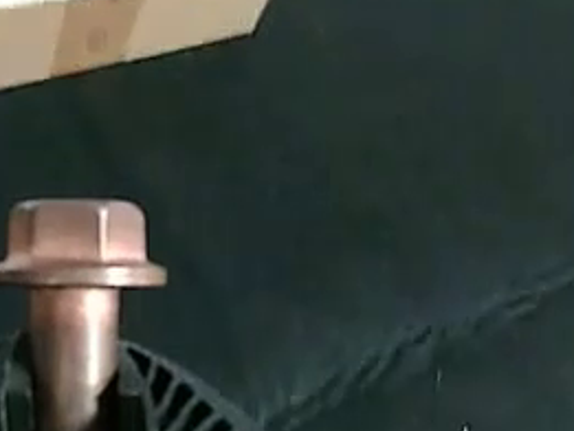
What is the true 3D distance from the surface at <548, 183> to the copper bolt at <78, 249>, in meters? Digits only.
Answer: 0.438
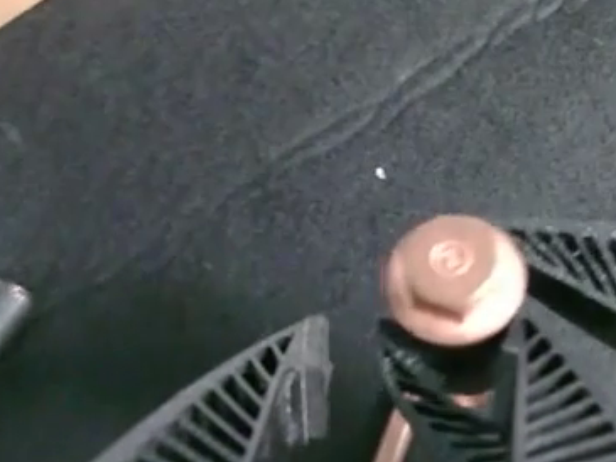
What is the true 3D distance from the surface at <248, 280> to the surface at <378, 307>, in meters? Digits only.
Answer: 0.047
